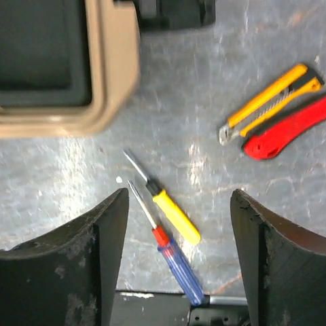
You're trying to reach the yellow utility knife at [269, 102]. Move left or right? Answer in a sentence.
I'd say right.
what's the forward distance to the yellow utility knife at [269, 102] from the fingertips along the approach axis
Tell me briefly.
Estimated 178 mm.
